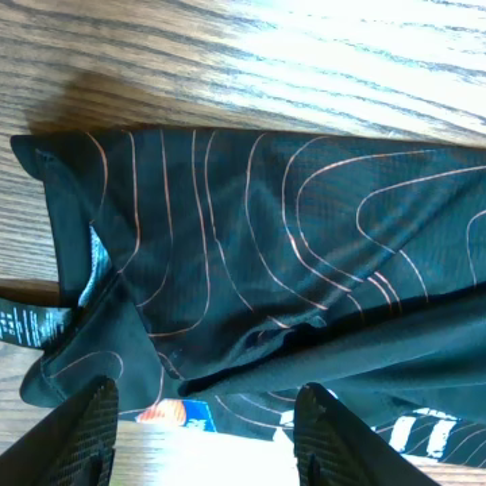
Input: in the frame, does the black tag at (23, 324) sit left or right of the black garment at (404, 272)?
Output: Left.
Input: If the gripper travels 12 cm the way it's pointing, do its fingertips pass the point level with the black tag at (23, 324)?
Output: Yes.
